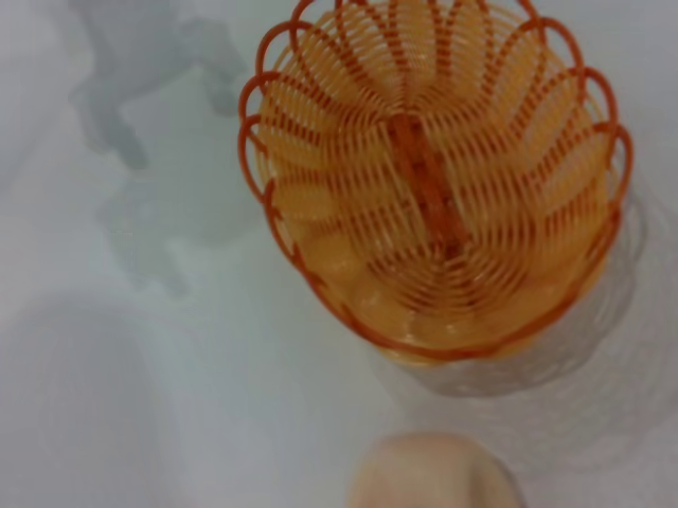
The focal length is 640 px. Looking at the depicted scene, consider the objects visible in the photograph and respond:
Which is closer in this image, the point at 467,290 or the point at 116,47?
the point at 467,290

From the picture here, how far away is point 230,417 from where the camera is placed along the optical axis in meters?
0.26

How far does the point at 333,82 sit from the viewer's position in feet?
0.99

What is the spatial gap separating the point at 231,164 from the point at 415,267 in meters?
0.12

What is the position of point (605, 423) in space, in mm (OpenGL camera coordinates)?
(96, -62, -240)

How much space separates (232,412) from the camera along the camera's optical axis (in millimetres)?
264

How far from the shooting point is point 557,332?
259 mm

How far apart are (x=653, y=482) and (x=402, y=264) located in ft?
0.39

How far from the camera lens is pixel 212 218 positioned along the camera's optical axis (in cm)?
31.6

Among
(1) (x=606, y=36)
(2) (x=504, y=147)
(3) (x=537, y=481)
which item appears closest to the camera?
(3) (x=537, y=481)

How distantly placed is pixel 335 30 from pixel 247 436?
18.7 centimetres

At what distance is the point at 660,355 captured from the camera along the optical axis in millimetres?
249

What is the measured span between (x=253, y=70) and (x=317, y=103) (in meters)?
0.08

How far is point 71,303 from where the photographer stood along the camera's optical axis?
303 millimetres

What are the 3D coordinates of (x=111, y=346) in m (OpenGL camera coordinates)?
(-0.105, -0.041, -0.288)

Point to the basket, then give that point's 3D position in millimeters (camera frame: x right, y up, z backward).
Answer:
(429,201), at (35, 23, -271)

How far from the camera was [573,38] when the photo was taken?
0.32m

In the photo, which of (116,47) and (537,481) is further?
(116,47)
